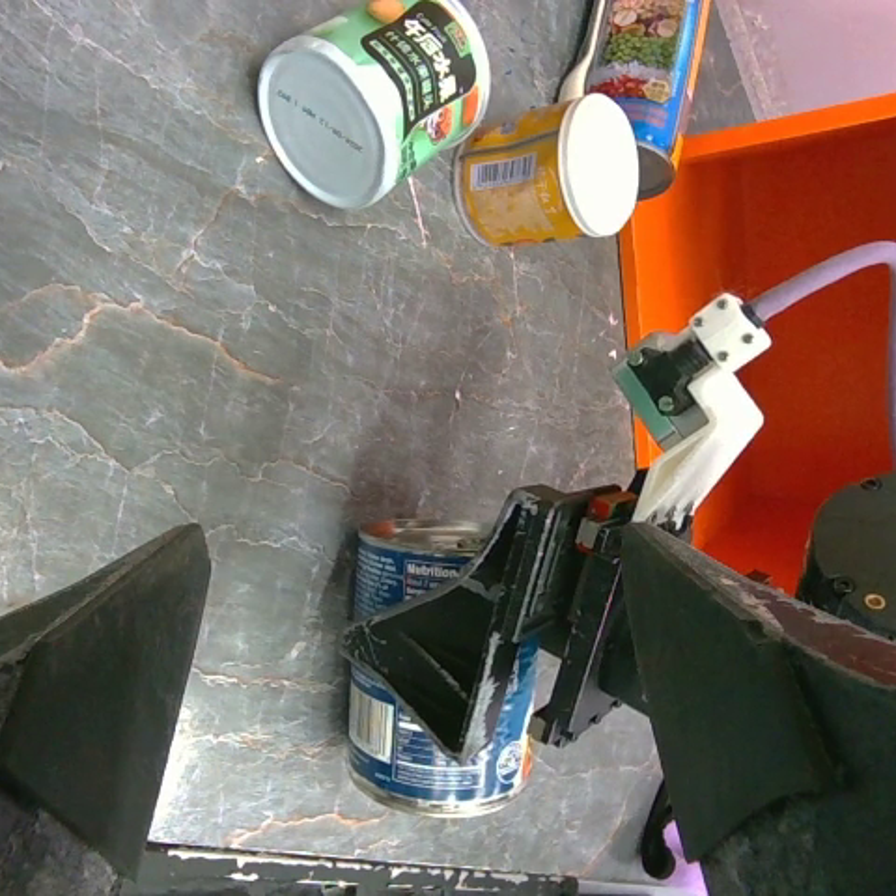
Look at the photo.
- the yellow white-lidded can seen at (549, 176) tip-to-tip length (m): 0.09
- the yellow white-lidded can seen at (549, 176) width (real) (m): 0.06
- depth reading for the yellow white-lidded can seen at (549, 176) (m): 0.34
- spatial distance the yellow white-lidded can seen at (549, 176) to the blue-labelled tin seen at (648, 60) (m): 0.15
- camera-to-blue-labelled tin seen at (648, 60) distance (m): 0.43
